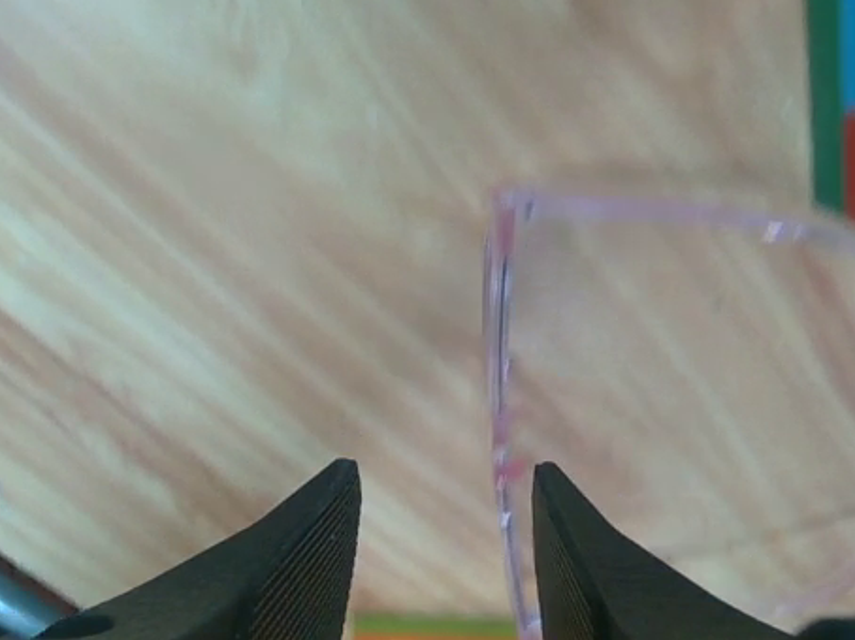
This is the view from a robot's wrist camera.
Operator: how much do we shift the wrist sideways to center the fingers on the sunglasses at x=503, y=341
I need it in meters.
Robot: 0.014 m to the right
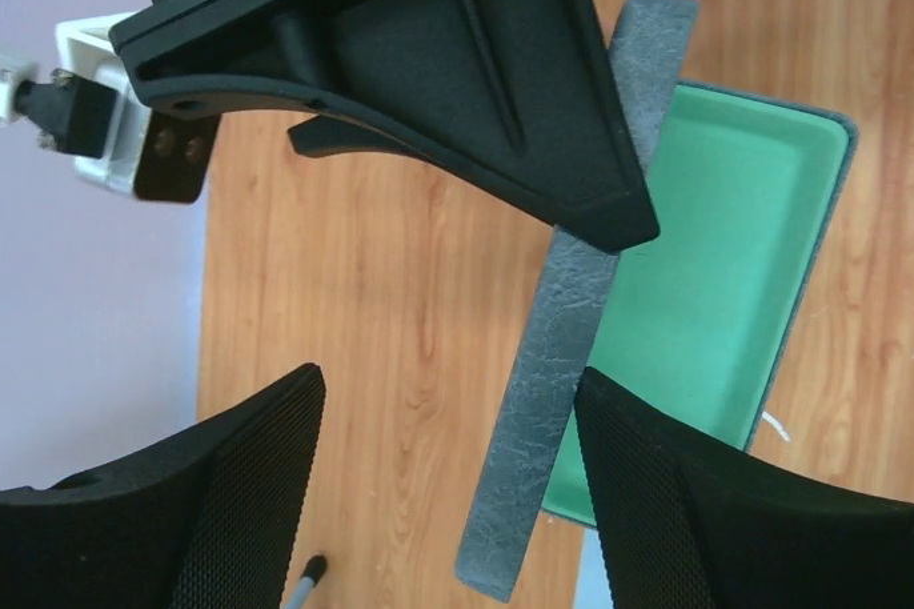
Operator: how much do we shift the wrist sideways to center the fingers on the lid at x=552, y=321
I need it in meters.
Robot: 0.026 m to the right
